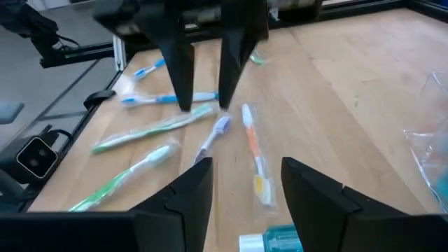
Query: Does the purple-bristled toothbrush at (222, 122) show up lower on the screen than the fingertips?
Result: No.
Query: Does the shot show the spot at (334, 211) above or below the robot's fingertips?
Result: In the shot, the spot at (334, 211) is below the robot's fingertips.
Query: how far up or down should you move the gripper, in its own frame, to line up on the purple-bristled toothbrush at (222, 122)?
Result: You'd move 50 mm down.
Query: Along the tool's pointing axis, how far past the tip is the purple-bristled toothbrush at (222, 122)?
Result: The purple-bristled toothbrush at (222, 122) is 205 mm ahead.
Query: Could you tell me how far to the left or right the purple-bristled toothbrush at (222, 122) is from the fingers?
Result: It's 14 mm left.
